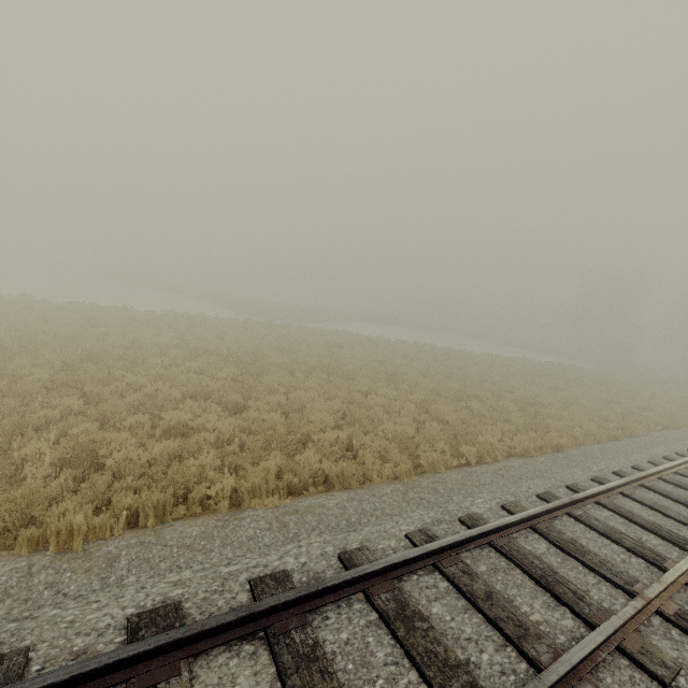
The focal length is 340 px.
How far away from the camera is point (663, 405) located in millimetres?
20234

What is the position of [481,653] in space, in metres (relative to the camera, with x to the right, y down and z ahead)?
(1.31, 2.95, 3.29)

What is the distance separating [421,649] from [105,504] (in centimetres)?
501

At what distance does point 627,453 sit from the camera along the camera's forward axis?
1026 centimetres

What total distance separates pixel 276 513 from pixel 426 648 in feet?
8.46

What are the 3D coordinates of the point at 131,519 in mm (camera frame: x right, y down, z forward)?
(-3057, 2531, 4953)

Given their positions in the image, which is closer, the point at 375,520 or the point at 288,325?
the point at 375,520

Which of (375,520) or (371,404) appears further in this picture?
(371,404)

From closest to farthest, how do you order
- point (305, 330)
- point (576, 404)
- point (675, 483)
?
1. point (675, 483)
2. point (576, 404)
3. point (305, 330)

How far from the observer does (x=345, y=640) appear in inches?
126

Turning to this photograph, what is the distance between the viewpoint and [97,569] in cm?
367

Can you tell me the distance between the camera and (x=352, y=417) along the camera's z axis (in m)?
9.70

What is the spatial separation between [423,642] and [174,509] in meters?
3.80

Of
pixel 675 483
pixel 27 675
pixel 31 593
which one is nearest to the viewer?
pixel 27 675

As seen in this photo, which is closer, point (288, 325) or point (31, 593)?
point (31, 593)

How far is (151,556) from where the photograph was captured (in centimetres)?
394

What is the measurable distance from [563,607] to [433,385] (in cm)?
1116

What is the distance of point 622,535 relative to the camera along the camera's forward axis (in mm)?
5523

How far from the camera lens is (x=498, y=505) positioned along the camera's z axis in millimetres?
5926

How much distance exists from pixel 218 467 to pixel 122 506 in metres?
2.04

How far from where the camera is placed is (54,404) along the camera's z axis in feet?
24.6

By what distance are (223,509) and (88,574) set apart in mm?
1765

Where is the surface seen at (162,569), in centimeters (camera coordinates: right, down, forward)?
(-200, 249, 380)
